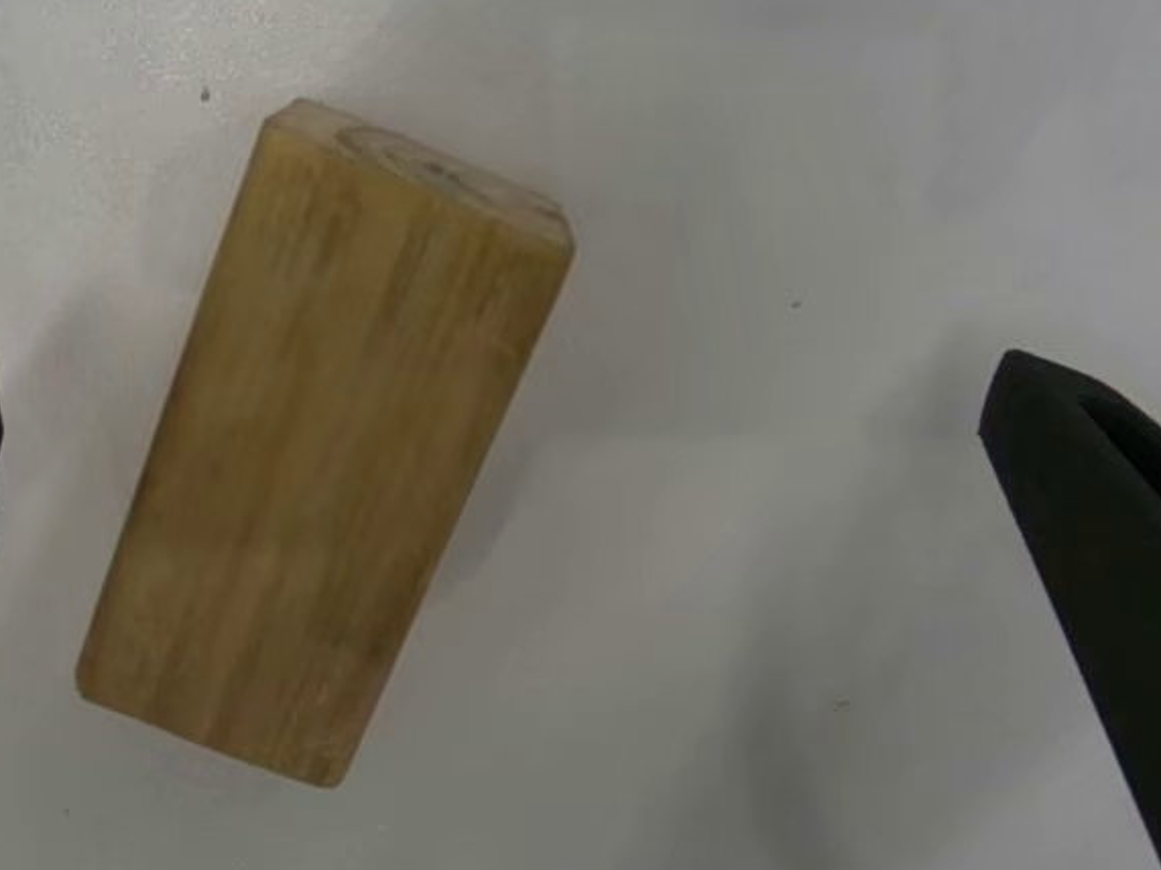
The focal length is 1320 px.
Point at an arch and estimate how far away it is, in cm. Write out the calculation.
Position in the image: (322, 440)
Endpoints: (171, 388), (464, 505)
Span in the image = √((464 − 171)² + (505 − 388)²) = 315 px
True span ≈ 2.8 cm
Depth = focal length × true span ÷ span in the image = 1320 × 2.8 ÷ 315 = 11.7 cm
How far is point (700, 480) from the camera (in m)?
0.150
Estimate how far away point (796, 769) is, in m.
0.162
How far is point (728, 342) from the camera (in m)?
0.144
